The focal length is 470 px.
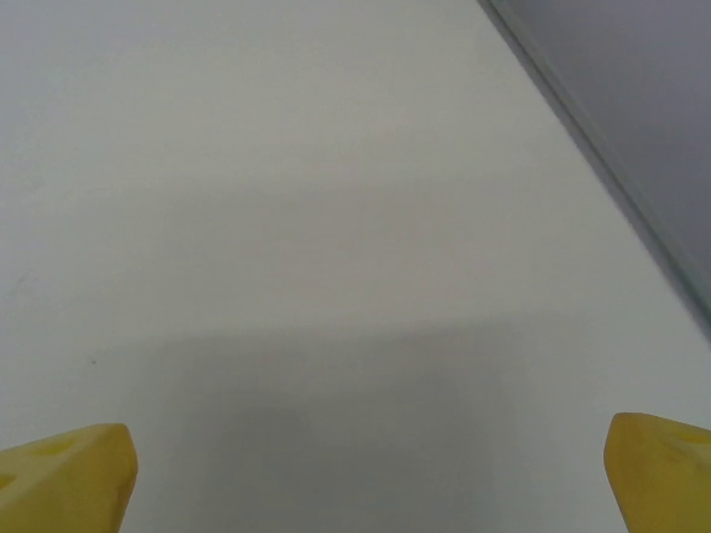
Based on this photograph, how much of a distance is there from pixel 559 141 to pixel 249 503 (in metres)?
0.253

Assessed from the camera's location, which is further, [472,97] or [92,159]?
[472,97]

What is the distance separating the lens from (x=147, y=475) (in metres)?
0.146

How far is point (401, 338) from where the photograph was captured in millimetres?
188

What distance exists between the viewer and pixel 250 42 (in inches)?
10.94

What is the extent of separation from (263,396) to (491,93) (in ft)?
0.764

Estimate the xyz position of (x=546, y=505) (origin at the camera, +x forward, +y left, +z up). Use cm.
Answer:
(16.3, -6.6, -8.3)

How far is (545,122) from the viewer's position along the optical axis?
0.287 meters

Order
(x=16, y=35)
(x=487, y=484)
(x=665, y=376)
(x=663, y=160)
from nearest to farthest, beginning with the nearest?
(x=487, y=484), (x=665, y=376), (x=16, y=35), (x=663, y=160)

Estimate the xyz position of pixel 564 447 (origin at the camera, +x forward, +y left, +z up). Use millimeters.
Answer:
(175, -78, -68)

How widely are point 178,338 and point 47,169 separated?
0.101 metres

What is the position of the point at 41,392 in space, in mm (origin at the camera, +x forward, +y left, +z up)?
(154, 102, -41)

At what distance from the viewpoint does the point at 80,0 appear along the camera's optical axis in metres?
0.271

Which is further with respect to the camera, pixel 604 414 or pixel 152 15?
pixel 152 15

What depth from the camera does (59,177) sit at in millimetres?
201

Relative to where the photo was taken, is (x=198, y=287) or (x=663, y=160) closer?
(x=198, y=287)

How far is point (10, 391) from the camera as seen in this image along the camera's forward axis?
0.152 metres

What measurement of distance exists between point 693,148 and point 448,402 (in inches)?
9.40

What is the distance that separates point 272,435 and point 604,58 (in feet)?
1.107

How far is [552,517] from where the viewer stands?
0.161 meters

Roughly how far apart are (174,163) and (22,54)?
108mm

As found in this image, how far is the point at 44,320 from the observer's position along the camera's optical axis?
0.167 meters

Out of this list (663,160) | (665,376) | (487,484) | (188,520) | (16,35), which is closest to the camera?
(188,520)
